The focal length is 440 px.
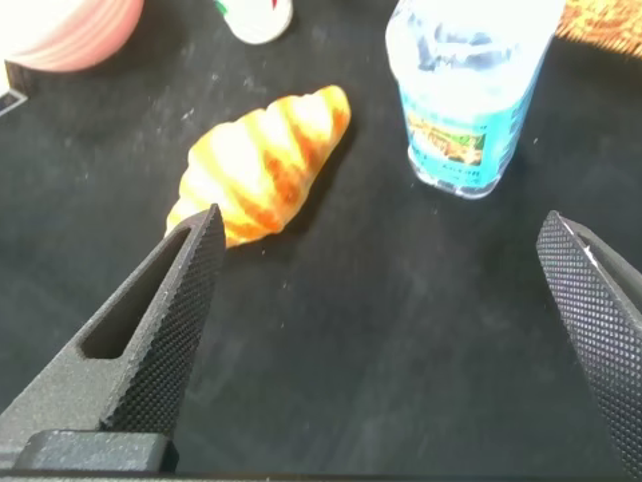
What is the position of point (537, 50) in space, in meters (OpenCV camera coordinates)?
(0.077, -0.068, 0.150)

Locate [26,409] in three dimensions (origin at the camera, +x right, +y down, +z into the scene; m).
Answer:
(-0.047, 0.027, 0.072)

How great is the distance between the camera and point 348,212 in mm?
284

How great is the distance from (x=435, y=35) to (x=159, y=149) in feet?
0.806

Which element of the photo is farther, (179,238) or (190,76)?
(190,76)

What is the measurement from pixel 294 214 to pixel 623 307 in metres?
0.223

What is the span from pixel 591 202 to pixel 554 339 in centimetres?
8.2

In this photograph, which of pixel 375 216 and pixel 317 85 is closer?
pixel 375 216

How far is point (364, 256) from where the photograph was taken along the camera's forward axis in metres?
0.274

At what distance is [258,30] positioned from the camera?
324 mm

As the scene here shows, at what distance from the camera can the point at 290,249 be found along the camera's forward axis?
0.289m

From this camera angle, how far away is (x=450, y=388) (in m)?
0.238

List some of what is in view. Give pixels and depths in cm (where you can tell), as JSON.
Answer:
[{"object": "water bottle", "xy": [472, 81]}, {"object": "croissant", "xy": [264, 159], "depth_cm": 26.5}]

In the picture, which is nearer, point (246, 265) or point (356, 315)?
point (356, 315)

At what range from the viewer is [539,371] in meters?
0.226

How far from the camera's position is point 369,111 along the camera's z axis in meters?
0.298

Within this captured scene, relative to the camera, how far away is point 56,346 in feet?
1.054

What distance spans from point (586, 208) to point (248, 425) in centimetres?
23.9
